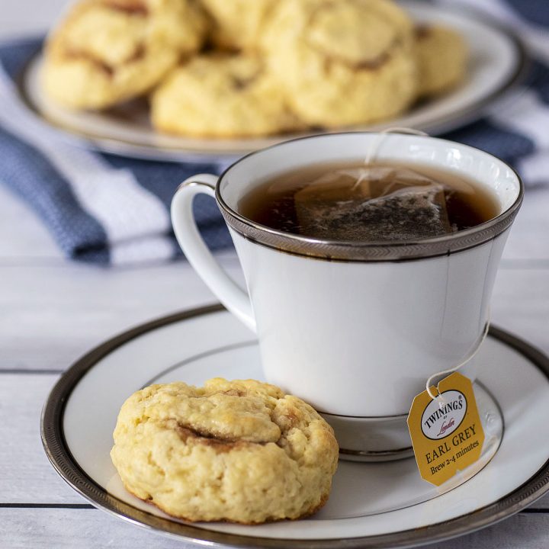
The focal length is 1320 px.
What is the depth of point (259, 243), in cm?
37.8
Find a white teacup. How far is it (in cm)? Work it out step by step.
Location: (354, 288)
Endpoints: (178, 236), (486, 319)
Span in the image = √((486 - 178)² + (319 - 236)²) = 319 px
Physical span ≈ 9.3 cm
Depth = focal length × physical span / span in the image = 1320 × 9.3 / 319 = 38.5 cm
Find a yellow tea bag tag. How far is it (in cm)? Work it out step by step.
Location: (446, 429)
Endpoints: (437, 485), (454, 372)
Span in the image = √((454 - 437)² + (485 - 372)²) = 114 px
Physical span ≈ 3.3 cm
Depth = focal length × physical span / span in the image = 1320 × 3.3 / 114 = 38.2 cm
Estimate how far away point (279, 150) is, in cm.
42.4
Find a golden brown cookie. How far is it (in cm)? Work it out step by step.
Location: (225, 451)
Endpoints: (113, 436), (336, 465)
Span in the image = √((336 - 113)² + (465 - 436)²) = 225 px
Physical span ≈ 6.1 cm
Depth = focal length × physical span / span in the image = 1320 × 6.1 / 225 = 35.8 cm
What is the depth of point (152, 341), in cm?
44.3
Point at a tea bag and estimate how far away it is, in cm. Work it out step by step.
Location: (372, 206)
Endpoints: (294, 204), (445, 206)
Span in the image = √((445 - 294)² + (206 - 204)²) = 151 px
Physical span ≈ 4.5 cm
Depth = focal length × physical span / span in the image = 1320 × 4.5 / 151 = 39.3 cm
